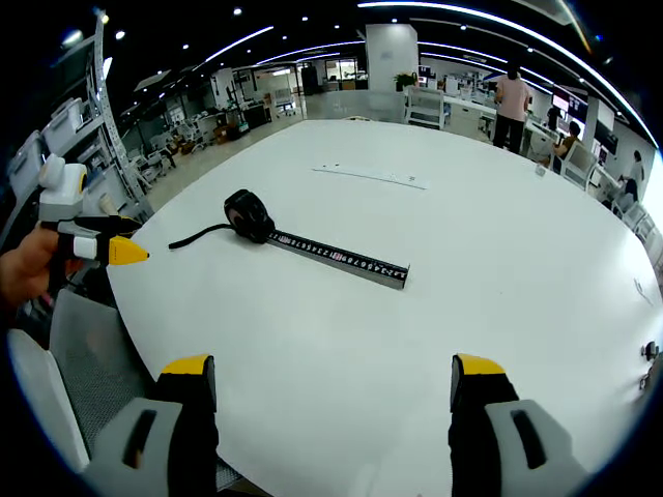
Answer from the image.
The z-distance from the camera to the blade at 336,257 is 31.4 cm.
Between the case at 248,217 and the point at 461,316, the lens is nearest to the point at 461,316.
Taking depth into account, the case at 248,217 and the blade at 336,257 are 15.5 cm apart.
